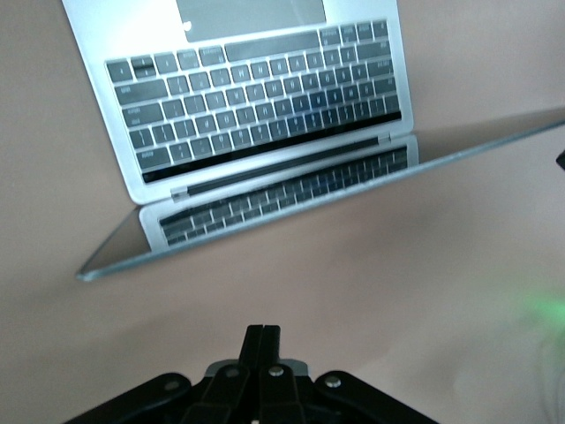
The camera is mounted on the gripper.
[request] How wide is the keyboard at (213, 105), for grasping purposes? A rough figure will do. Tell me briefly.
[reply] About 4 inches.
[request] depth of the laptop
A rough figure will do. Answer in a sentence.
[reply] Its depth is about 12 inches.
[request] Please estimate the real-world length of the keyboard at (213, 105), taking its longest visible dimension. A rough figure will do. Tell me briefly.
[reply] Approximately 11 inches.
